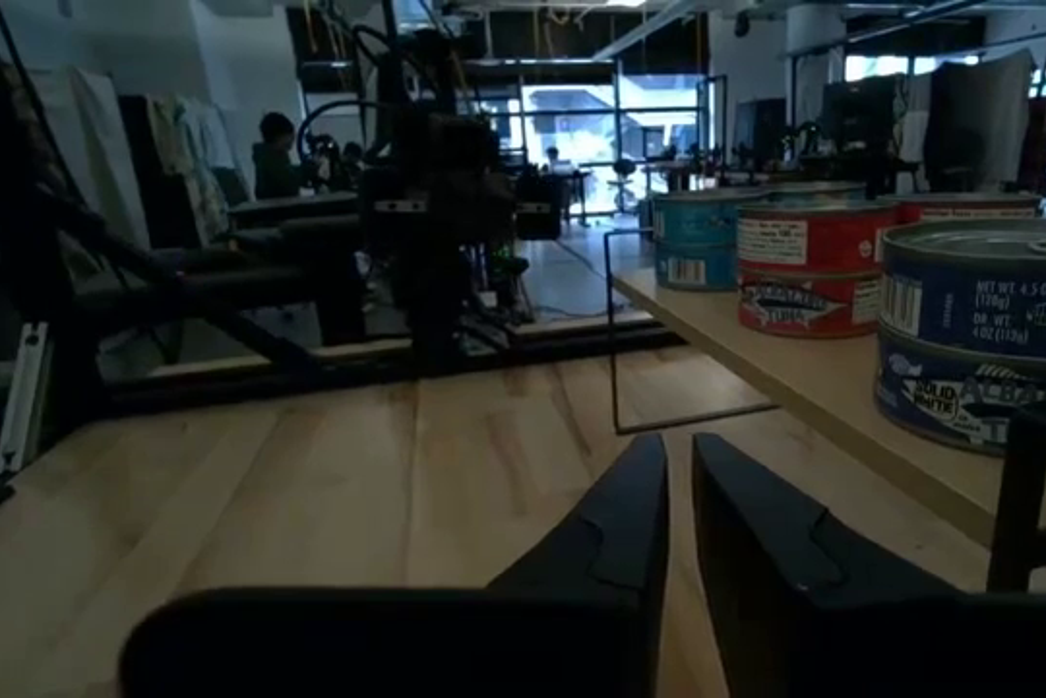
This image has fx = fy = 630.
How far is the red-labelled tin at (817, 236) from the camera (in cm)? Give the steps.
Actual size ≈ 3.4 cm
Endpoints: (817, 204), (817, 274)
Size in the image = 274 − 204 = 70 px
Distance = focal length × actual size ÷ size in the image = 630 × 3.4 ÷ 70 = 30.6 cm
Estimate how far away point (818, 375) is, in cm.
27.5
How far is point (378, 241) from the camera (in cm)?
54.0
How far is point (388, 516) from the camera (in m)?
0.454
